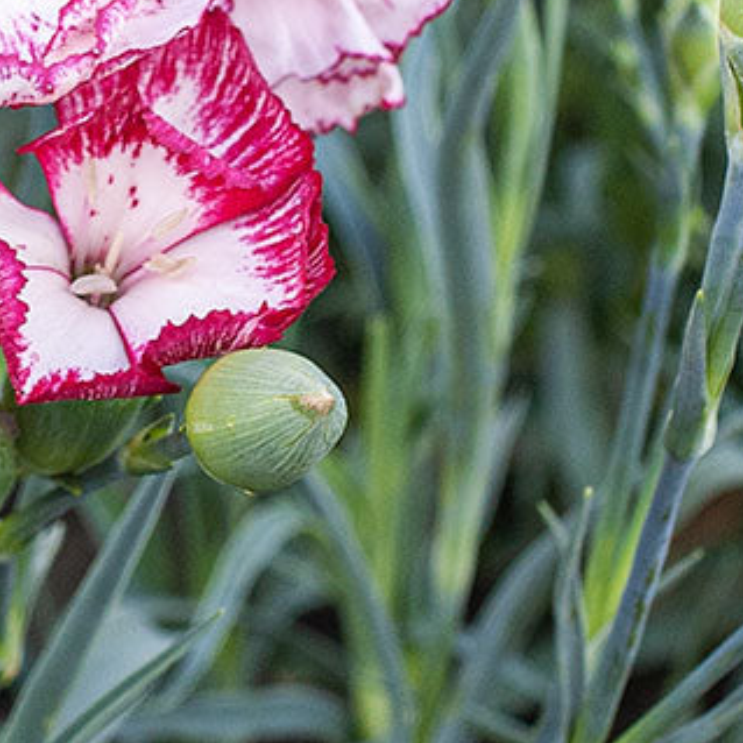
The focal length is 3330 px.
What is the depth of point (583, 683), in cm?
33.7
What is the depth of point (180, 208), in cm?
29.2
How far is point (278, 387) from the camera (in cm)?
28.4
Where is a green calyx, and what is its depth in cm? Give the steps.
Position in the image: (262, 418)
Opposite edges: (189, 436), (343, 399)
Apparent span = √((343 − 189)² + (436 − 399)²) = 158 px
Actual span ≈ 1.4 cm
Depth = focal length × actual span ÷ apparent span = 3330 × 1.4 ÷ 158 = 29.5 cm
